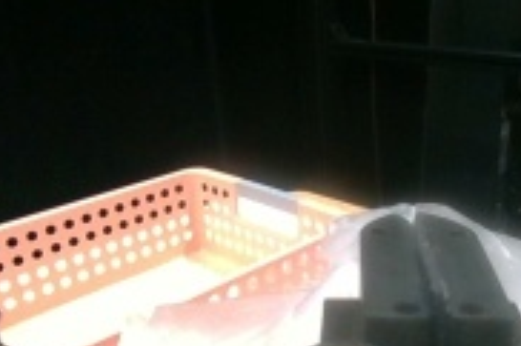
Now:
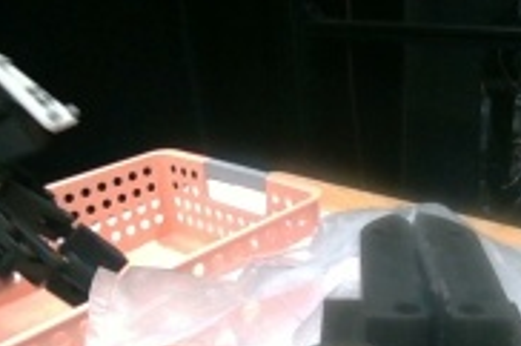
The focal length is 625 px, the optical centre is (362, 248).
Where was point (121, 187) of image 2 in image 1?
[153, 203]
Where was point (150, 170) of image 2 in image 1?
[182, 187]
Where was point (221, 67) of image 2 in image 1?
[246, 82]
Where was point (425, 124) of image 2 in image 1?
[444, 146]
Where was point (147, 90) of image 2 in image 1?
[172, 103]
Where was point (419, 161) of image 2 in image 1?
[437, 182]
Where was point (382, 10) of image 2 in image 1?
[406, 32]
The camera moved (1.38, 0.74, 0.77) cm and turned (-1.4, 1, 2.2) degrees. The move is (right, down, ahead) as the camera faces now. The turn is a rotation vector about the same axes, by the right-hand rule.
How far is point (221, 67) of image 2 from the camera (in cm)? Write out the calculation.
Match in image 1: (246, 82)
Lens distortion: small
With the camera's turn undone = (246, 82) rotated by (1.4, -1, -2.2) degrees = (227, 70)
Shift in x = 227 − 221 = 6 px, too small to triangulate
Depth by eye ≈ 158.1 cm
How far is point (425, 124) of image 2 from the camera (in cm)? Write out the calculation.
Match in image 1: (444, 146)
Lens distortion: small
With the camera's turn undone = (444, 146) rotated by (1.4, -1, -2.2) degrees = (429, 128)
Shift in x = 429 − 425 = 4 px, too small to triangulate
Depth by eye ≈ 164.2 cm
